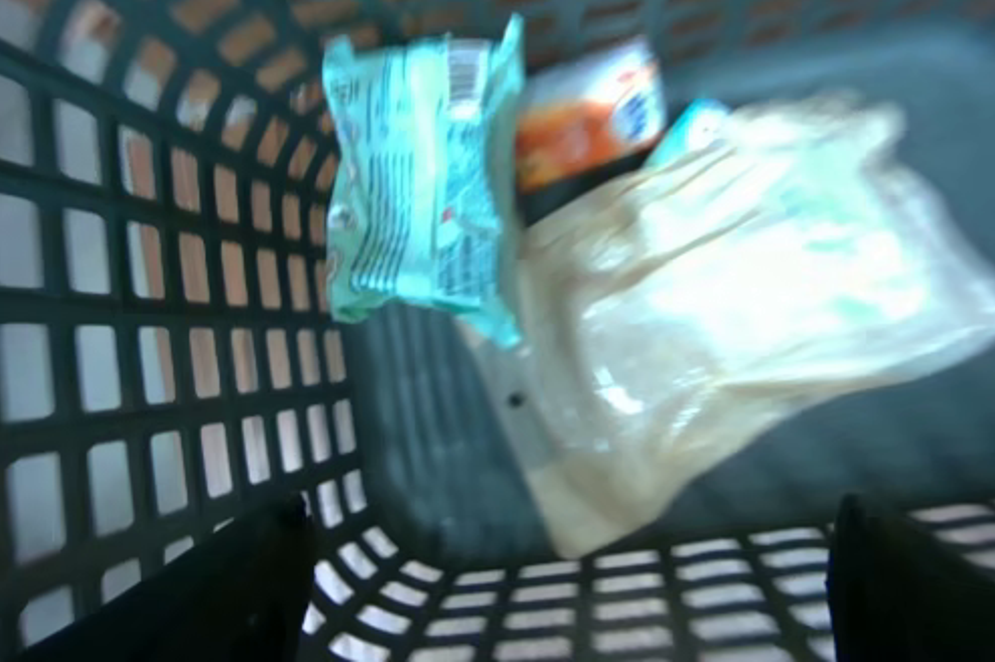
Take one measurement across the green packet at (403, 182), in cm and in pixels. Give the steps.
Actual size ≈ 6.8 cm
Edge pixels: (335, 182), (512, 182)
Size in the image = 512 − 335 = 177 px
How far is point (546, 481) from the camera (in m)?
0.330
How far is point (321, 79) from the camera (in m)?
0.286
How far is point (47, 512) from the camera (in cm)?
17.1
